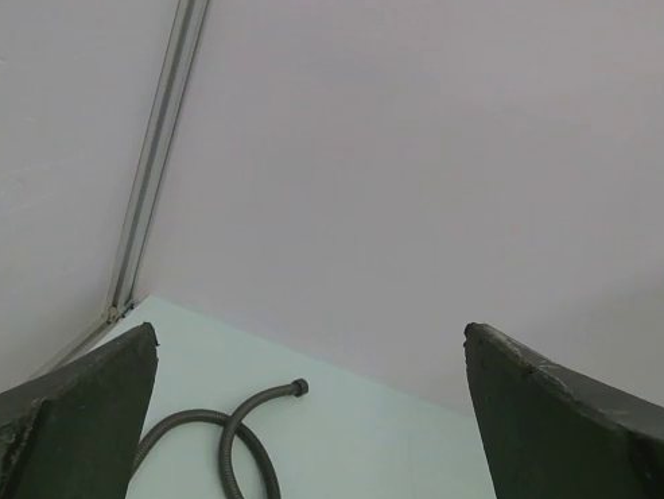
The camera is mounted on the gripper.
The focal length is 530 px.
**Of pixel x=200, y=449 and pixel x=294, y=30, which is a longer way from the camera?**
pixel x=294, y=30

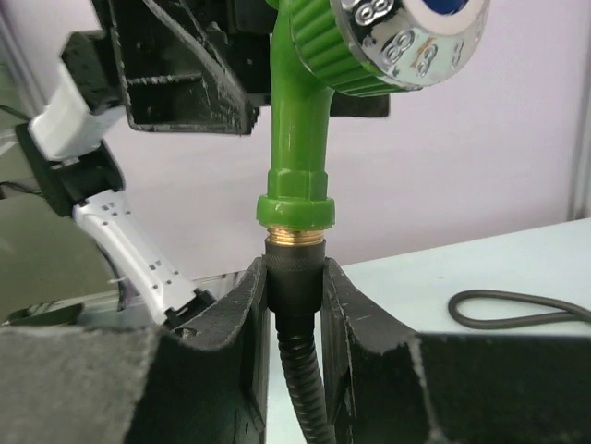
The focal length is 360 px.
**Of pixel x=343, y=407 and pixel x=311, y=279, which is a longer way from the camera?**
pixel x=311, y=279

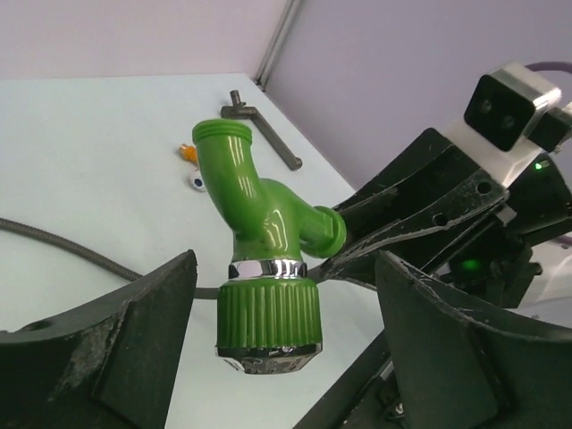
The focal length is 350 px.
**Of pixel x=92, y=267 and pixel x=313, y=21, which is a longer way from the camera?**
pixel x=313, y=21

